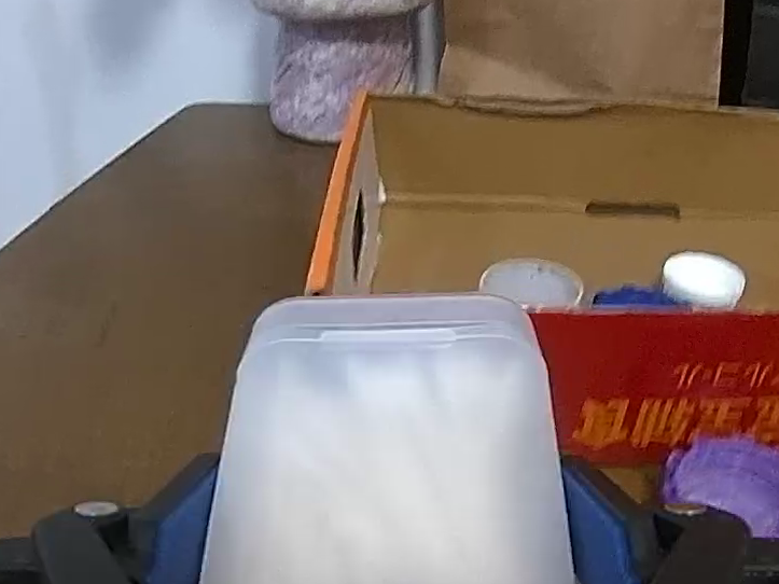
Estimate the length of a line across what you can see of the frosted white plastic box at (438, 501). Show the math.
Real size: about 5.6 cm
Edge pixels: (213, 498), (564, 503)
Apparent size = sqrt((564 - 213)^2 + (503 - 498)^2) = 351 px
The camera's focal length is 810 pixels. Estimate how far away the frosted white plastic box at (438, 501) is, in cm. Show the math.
Depth = focal length * real size / apparent size = 810 * 5.6 / 351 = 12.9 cm
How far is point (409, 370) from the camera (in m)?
0.148
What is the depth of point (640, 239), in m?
0.443
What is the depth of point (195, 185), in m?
0.511
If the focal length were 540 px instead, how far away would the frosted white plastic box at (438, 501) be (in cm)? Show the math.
Depth = focal length * real size / apparent size = 540 * 5.6 / 351 = 8.6 cm
